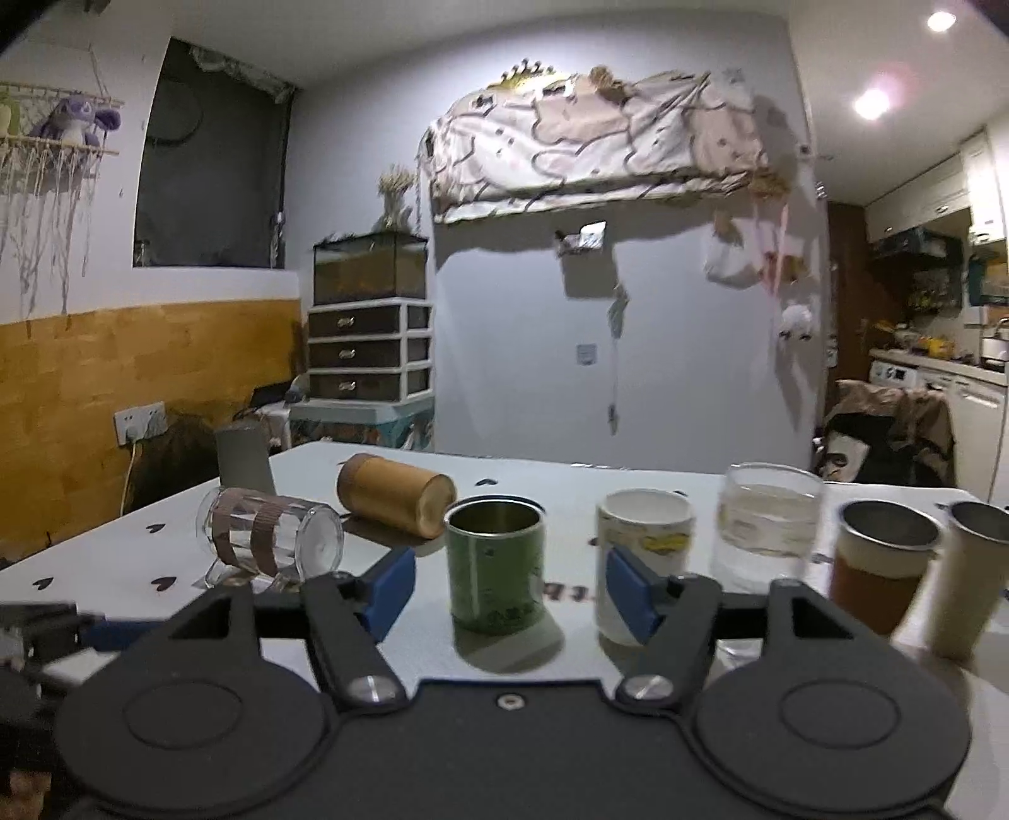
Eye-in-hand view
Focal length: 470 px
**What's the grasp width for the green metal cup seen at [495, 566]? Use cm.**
6.7 centimetres.

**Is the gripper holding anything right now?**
No, it isn't holding anything

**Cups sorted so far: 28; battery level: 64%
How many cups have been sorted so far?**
28 cups have been sorted so far.

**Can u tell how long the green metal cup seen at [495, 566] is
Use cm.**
10.6 centimetres.

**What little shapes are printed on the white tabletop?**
Small dark hearts

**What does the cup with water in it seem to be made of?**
Clear glass

